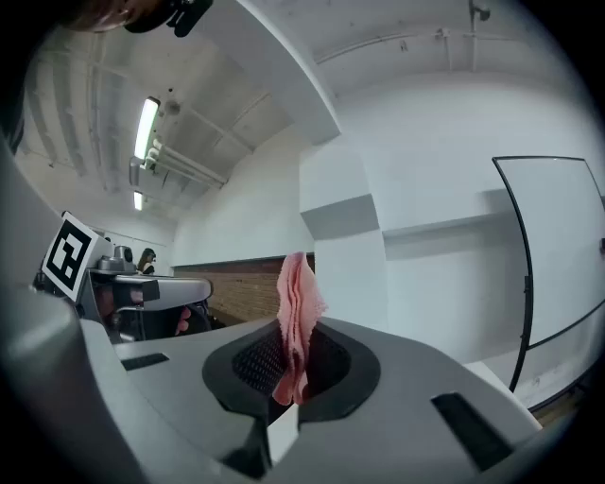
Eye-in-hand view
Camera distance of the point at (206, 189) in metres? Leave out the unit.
2.69
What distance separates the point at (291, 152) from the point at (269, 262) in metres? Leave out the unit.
1.15
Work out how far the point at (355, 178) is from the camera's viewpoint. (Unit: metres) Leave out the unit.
0.68
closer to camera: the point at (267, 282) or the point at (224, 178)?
point at (267, 282)
